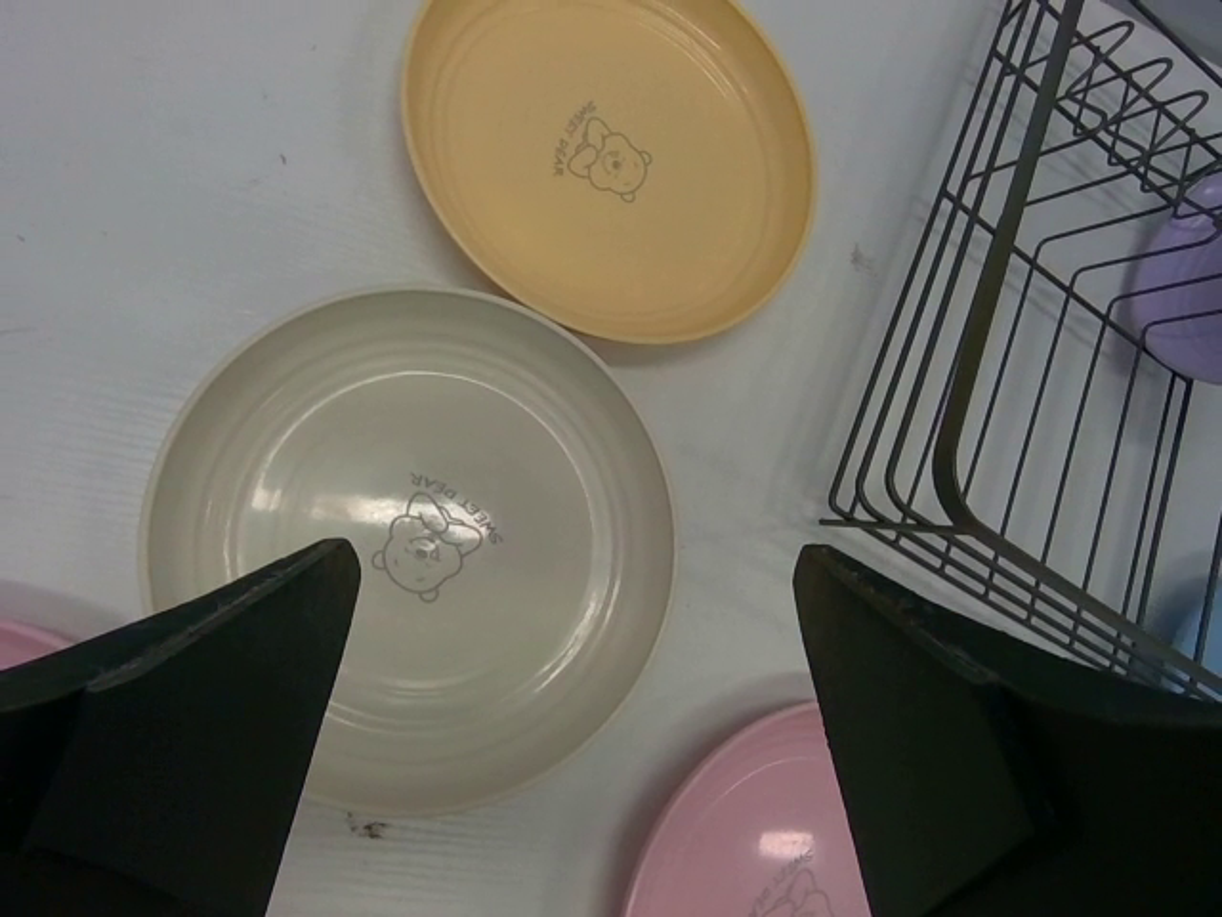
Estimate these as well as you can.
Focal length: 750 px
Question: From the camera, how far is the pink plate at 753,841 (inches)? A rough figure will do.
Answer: 13 inches

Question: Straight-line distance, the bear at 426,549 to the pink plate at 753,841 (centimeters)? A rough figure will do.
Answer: 19 centimeters

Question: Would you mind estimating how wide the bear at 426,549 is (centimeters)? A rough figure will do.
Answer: 3 centimeters

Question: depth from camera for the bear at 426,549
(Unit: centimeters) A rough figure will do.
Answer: 30 centimeters

